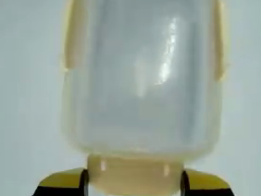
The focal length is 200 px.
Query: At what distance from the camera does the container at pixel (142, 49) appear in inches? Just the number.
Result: 7.3
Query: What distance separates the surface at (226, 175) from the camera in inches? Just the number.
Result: 7.5
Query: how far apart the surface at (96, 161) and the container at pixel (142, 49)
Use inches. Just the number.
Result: 4.5
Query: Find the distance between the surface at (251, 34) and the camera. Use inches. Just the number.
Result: 7.6
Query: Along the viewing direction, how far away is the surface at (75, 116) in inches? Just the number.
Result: 7.8
